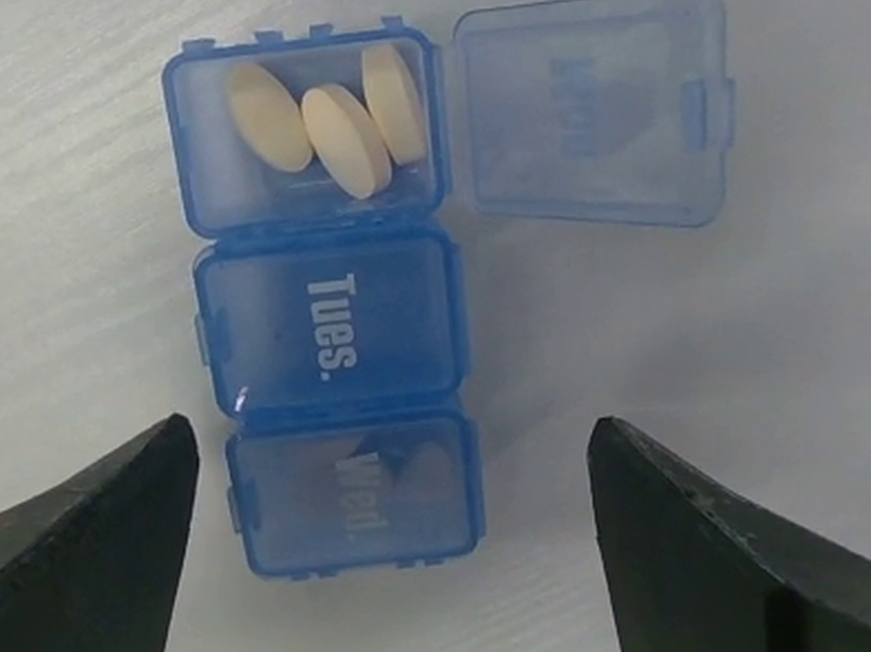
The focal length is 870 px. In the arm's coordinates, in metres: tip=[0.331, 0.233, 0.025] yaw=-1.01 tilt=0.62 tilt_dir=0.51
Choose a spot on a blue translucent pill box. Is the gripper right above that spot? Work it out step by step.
Blue translucent pill box: at (330, 458)
Where the gripper would land: (393, 440)
Offset right in the picture ≈ -0.011 m
Offset up in the picture ≈ 0.002 m
Picture right, in the arm's axes = (cos(yaw), sin(yaw)) = (cos(-1.01), sin(-1.01)) = (0.532, -0.847)
Picture up, in the arm's axes = (-sin(yaw), cos(yaw)) = (0.847, 0.532)
Move = offset right · picture right + offset up · picture up = -0.011 · (0.532, -0.847) + 0.002 · (0.847, 0.532) = (-0.004, 0.010) m
Target = tip + move = (0.331, 0.233) + (-0.004, 0.010) = (0.327, 0.243) m
Distance to move = √((-0.004)² + 0.010²) = 0.011 m
Lined up (within 0.02 m)? 0.011 < 0.02, so yes
